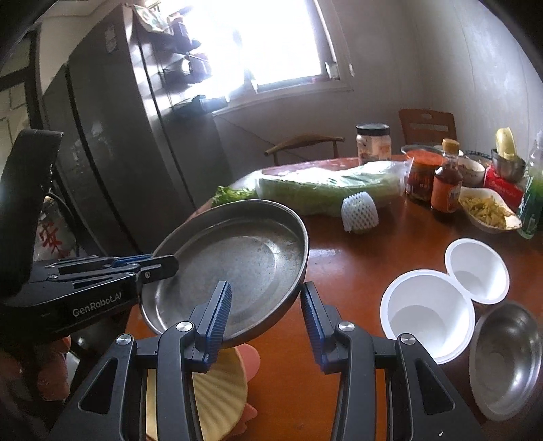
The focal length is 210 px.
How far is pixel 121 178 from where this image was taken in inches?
31.89

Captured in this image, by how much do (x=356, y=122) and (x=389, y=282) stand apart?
1.233 metres

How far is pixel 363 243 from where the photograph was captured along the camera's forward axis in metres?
0.319

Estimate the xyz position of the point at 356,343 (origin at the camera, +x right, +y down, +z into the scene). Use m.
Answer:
(0.033, 0.042, 0.066)

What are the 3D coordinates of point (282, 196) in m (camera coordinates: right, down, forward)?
(0.027, -0.068, 0.390)

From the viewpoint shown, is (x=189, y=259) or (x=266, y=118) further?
(x=266, y=118)

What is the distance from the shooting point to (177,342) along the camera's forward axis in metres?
0.066

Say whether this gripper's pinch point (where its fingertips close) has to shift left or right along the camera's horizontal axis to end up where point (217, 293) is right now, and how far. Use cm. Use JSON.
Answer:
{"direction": "left", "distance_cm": 2.8}

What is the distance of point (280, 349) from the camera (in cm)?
21.3

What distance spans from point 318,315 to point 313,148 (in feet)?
4.264

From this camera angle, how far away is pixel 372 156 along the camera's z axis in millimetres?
469

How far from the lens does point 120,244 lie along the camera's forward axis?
43.54 inches

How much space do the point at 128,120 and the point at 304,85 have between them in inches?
39.47

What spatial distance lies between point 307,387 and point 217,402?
0.093 m

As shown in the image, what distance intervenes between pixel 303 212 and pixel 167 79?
921mm

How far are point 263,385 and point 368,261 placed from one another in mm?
222

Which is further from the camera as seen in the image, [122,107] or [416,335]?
[122,107]

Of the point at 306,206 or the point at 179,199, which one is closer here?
the point at 306,206

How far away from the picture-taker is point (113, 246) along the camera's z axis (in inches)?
45.11

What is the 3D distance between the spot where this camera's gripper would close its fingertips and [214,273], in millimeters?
61

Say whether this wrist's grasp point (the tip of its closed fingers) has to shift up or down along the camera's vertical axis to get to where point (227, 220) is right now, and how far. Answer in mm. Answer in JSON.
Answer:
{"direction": "up", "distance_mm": 48}

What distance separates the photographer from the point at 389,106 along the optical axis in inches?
39.81

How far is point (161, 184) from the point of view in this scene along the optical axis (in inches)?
31.76

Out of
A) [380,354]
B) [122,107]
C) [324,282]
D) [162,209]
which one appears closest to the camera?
[380,354]

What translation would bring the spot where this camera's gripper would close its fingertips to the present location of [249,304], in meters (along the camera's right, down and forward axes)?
(-0.013, 0.013, 0.008)

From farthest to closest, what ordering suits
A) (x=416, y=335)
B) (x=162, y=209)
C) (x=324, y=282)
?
(x=162, y=209), (x=324, y=282), (x=416, y=335)

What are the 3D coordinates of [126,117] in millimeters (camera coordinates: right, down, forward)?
(-592, -477, 628)
